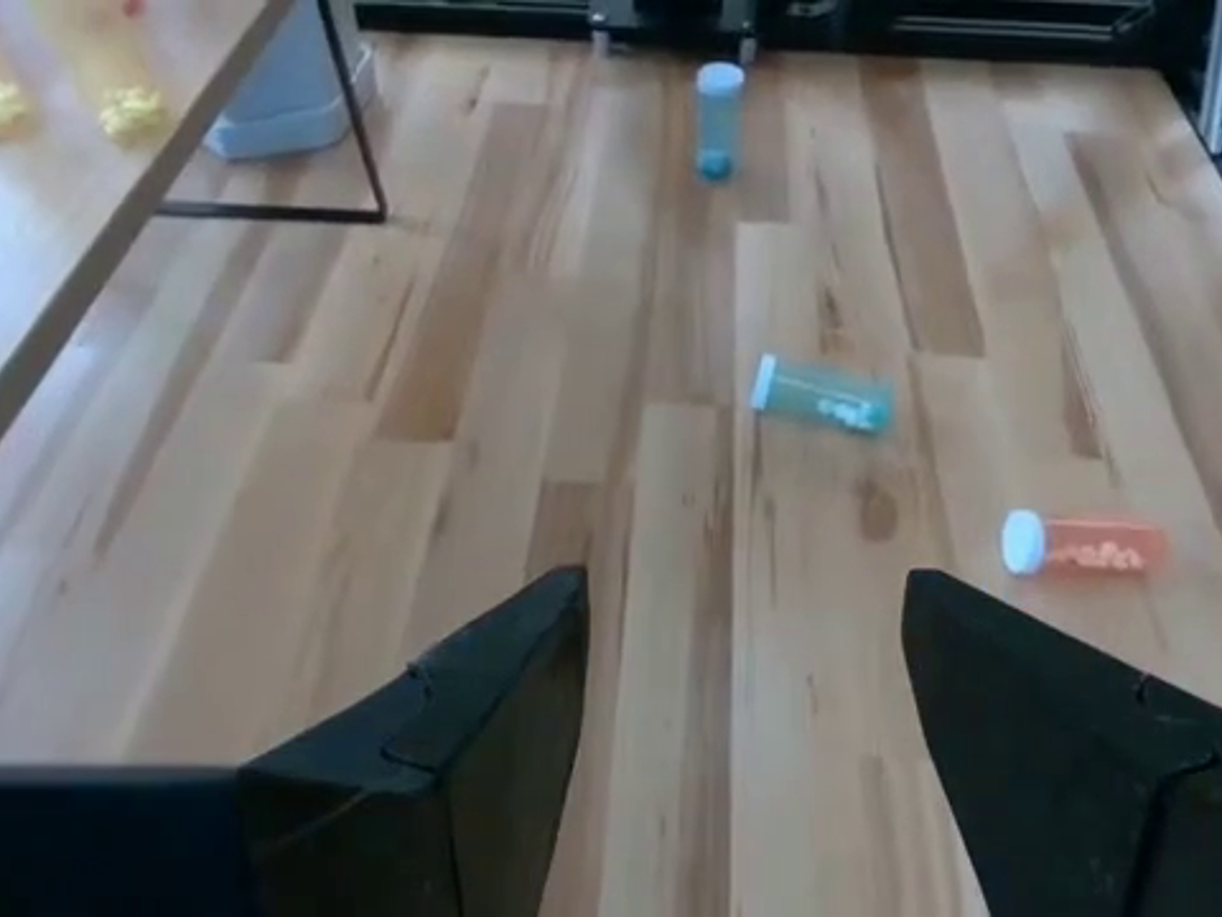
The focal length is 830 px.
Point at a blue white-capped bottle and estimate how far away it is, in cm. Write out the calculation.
Location: (719, 85)
Edge pixels: (720, 62), (720, 179)
Apparent size = 179 - 62 = 117 px
Real size ~ 6.6 cm
Depth = focal length * real size / apparent size = 830 * 6.6 / 117 = 46.8 cm
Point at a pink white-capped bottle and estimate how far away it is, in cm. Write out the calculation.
Location: (1047, 546)
Edge pixels: (1001, 542), (1164, 542)
Apparent size = 1164 - 1001 = 163 px
Real size ~ 7.0 cm
Depth = focal length * real size / apparent size = 830 * 7.0 / 163 = 35.6 cm
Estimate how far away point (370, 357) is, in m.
0.42
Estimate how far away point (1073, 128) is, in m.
0.56
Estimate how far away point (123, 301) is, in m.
0.43
